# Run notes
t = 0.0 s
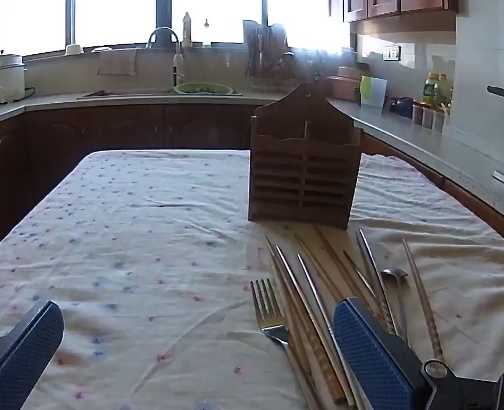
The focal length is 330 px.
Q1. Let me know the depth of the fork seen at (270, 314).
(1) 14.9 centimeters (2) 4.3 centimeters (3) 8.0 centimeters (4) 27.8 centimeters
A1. 4

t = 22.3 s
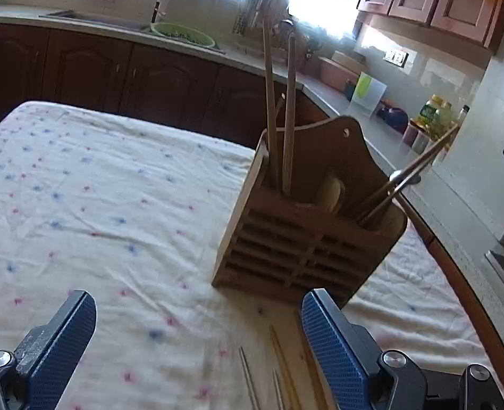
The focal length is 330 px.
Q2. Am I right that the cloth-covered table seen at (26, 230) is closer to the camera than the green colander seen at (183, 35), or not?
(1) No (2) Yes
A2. 2

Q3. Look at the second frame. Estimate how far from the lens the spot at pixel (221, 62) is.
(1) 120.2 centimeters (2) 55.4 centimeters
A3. 1

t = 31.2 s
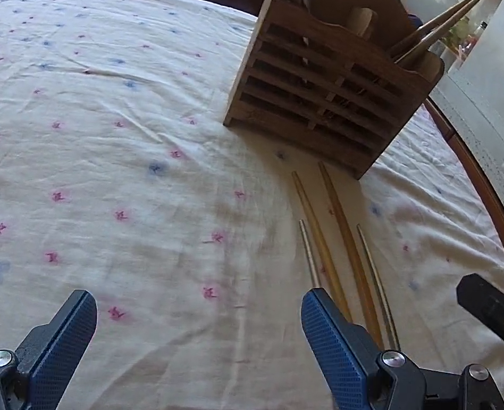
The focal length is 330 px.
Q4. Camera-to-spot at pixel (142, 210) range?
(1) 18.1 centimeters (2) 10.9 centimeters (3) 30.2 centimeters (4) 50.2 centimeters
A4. 1

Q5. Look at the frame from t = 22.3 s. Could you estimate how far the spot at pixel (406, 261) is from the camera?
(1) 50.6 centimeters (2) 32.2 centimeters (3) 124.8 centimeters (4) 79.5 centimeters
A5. 1

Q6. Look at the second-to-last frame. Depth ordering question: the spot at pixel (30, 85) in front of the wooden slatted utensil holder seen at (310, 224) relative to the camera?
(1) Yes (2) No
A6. 2

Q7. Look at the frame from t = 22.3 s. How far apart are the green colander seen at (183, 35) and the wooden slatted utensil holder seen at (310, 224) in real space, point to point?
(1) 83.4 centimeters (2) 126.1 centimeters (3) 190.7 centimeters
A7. 2

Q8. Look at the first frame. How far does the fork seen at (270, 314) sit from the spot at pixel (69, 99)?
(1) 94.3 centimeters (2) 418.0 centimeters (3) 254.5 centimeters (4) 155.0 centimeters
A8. 4

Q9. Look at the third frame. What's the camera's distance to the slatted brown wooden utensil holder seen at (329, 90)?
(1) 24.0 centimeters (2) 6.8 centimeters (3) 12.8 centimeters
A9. 1

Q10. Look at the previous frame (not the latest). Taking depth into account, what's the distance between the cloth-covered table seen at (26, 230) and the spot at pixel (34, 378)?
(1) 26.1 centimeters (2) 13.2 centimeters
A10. 1

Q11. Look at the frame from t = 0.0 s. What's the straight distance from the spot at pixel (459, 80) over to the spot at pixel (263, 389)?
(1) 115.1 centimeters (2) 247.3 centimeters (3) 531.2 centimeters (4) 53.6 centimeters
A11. 1

